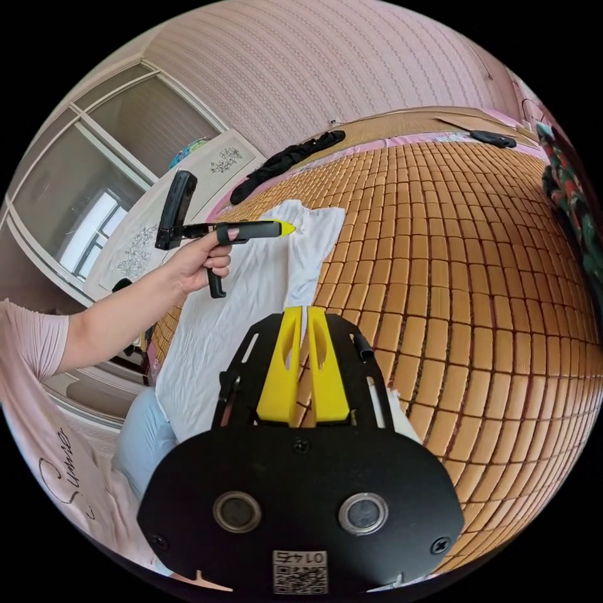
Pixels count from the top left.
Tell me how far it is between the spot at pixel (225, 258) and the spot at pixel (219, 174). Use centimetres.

They're about 143.4 cm apart.

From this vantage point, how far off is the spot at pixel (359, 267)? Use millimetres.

About 215 mm from the camera.

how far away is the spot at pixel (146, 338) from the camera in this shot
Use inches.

23.7 in, roughly.

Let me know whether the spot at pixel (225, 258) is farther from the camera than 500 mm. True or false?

false

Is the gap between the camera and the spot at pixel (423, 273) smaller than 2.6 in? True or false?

false

